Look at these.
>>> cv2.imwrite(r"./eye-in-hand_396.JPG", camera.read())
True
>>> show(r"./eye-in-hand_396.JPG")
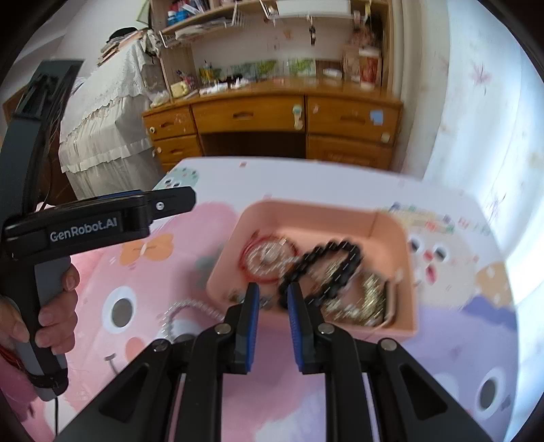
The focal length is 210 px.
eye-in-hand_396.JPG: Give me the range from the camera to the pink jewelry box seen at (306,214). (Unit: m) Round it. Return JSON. {"estimate_m": 0.23}
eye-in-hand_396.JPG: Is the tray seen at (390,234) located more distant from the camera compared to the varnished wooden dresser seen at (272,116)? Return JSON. {"estimate": false}
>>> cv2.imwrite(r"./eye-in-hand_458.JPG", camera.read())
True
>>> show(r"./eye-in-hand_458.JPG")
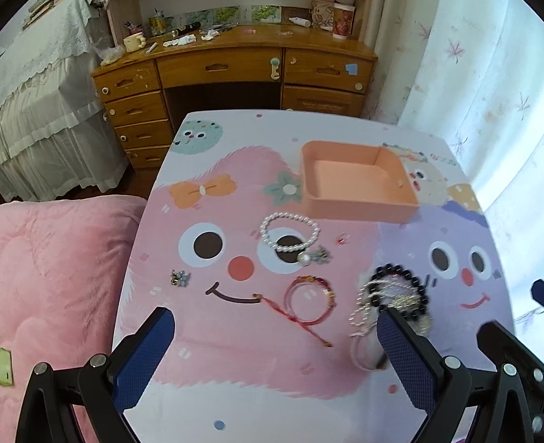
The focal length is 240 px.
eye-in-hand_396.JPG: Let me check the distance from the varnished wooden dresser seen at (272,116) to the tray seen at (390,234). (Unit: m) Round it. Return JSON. {"estimate_m": 0.67}
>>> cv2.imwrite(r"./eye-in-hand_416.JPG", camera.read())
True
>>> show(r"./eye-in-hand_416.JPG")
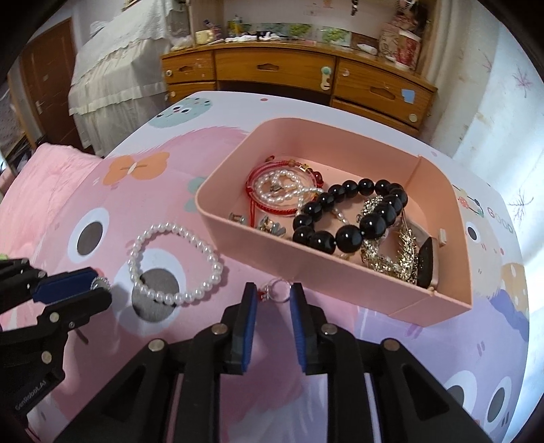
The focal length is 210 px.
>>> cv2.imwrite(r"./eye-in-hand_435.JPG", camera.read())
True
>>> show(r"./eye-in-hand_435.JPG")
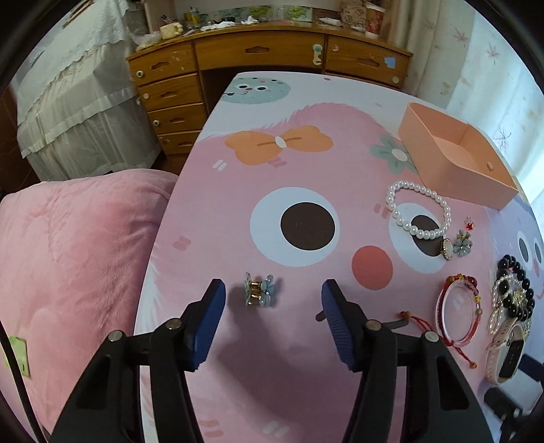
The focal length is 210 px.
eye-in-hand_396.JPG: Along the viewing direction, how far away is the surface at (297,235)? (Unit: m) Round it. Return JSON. {"estimate_m": 0.25}
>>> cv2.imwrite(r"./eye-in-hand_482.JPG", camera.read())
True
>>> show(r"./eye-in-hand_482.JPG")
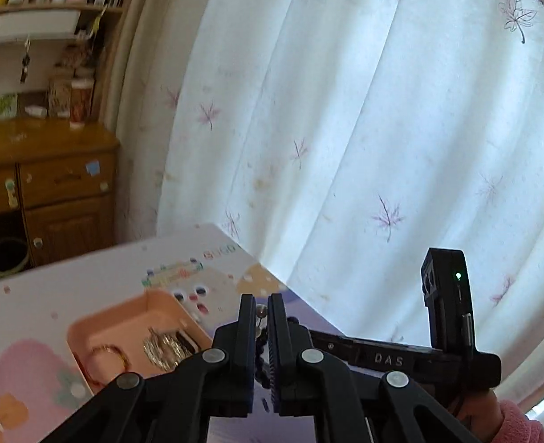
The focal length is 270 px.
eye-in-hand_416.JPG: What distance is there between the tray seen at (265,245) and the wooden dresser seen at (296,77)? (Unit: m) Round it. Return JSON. {"estimate_m": 0.74}
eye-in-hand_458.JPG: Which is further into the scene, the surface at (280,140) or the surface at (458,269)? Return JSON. {"estimate": "surface at (280,140)"}
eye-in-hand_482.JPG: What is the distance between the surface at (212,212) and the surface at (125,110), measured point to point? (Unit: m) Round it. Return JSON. {"estimate_m": 0.47}
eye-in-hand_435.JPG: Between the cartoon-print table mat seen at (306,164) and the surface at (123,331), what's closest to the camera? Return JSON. {"estimate": "cartoon-print table mat seen at (306,164)"}
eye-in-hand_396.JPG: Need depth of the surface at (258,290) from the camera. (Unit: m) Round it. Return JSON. {"estimate_m": 0.11}
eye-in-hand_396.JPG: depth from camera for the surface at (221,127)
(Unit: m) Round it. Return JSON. {"estimate_m": 0.78}
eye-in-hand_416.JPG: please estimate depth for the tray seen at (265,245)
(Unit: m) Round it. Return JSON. {"estimate_m": 0.11}
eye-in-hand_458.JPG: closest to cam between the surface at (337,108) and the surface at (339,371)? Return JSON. {"estimate": "surface at (339,371)"}
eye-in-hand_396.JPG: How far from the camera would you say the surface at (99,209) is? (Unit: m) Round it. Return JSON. {"estimate_m": 0.07}
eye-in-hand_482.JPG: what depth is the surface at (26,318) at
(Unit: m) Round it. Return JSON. {"estimate_m": 0.27}
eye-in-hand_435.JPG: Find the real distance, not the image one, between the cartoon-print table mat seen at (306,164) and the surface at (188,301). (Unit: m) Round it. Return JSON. {"estimate_m": 0.15}
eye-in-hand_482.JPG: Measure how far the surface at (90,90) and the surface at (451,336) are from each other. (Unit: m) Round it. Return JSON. {"estimate_m": 1.09}
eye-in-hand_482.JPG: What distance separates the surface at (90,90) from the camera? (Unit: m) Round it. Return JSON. {"estimate_m": 0.72}
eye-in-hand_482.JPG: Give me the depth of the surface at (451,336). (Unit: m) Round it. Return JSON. {"estimate_m": 0.15}
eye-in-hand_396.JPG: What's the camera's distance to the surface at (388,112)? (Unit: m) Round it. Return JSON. {"estimate_m": 0.54}
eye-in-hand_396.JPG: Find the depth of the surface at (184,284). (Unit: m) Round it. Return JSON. {"estimate_m": 0.22}
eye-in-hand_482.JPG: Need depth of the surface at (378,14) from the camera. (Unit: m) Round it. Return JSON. {"estimate_m": 0.33}
